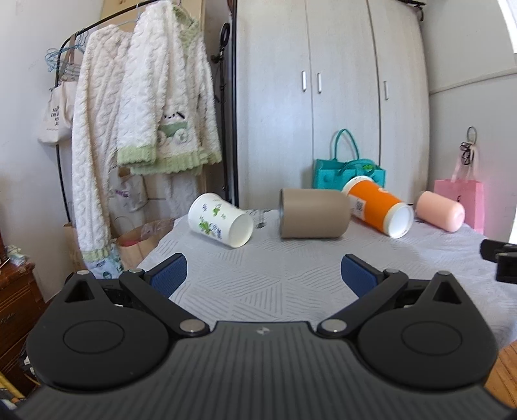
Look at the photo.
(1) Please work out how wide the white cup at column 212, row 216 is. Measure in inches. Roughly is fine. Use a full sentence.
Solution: The width across the white cup at column 212, row 216 works out to 2 in.
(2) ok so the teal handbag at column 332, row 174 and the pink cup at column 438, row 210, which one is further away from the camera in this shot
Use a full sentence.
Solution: Given the teal handbag at column 332, row 174 and the pink cup at column 438, row 210, the farther one from the lens is the teal handbag.
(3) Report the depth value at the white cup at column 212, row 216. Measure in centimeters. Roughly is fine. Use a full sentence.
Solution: The camera sees the white cup at column 212, row 216 at a depth of 34 cm.
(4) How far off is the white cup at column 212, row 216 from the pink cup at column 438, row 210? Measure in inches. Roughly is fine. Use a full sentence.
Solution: Measured point to point, the pink cup at column 438, row 210 and the white cup at column 212, row 216 are 16 in apart.
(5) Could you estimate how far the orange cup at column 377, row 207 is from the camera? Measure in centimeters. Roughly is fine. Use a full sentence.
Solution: From the lens, the orange cup at column 377, row 207 is about 37 cm away.
